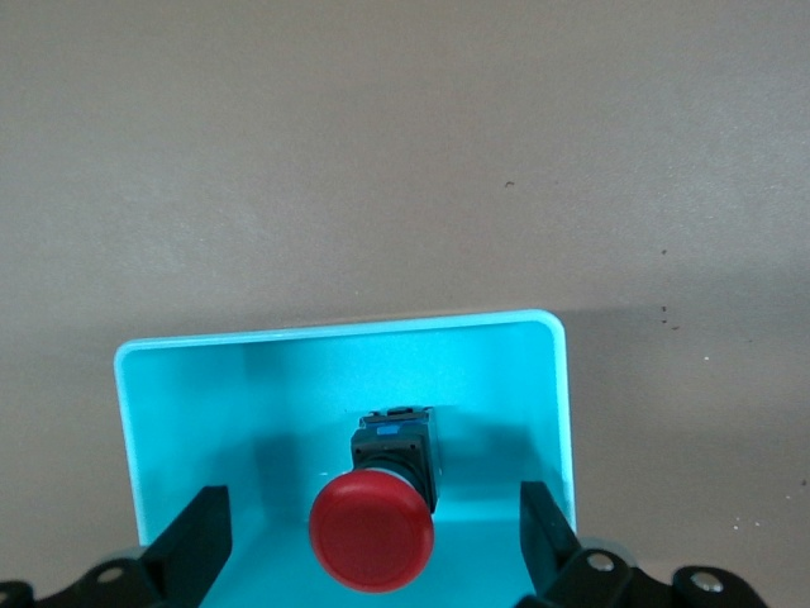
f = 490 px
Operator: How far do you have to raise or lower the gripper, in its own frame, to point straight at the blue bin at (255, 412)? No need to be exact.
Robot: 1 cm up.
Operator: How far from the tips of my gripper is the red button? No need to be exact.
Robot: 3 cm.
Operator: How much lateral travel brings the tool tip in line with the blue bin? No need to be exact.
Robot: 6 cm left.
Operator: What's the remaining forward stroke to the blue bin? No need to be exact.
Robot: 6 cm.
